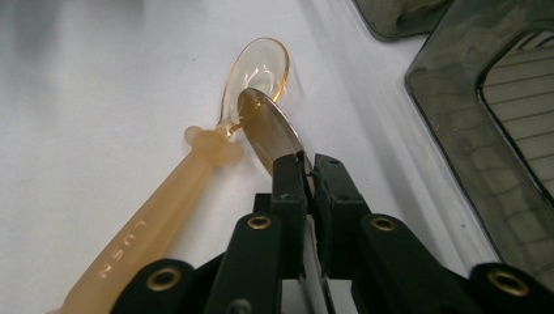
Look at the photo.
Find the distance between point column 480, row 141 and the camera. 10.4 cm
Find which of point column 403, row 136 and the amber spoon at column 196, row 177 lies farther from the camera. point column 403, row 136
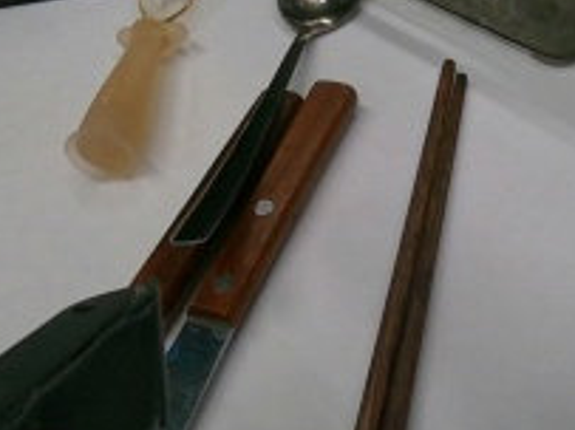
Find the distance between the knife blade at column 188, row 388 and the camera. 15.0 cm
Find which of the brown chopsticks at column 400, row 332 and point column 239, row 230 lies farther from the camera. point column 239, row 230
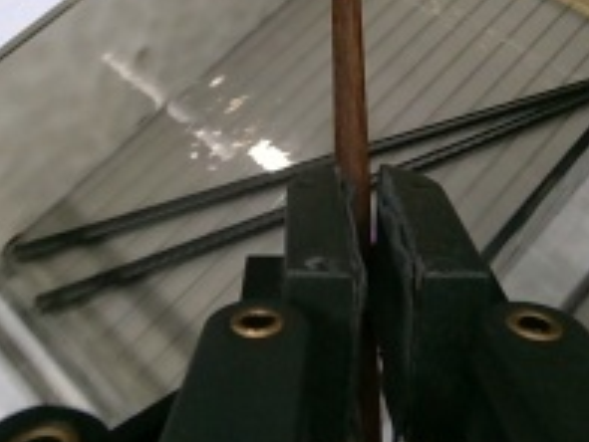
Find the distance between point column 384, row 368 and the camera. 8.6 cm
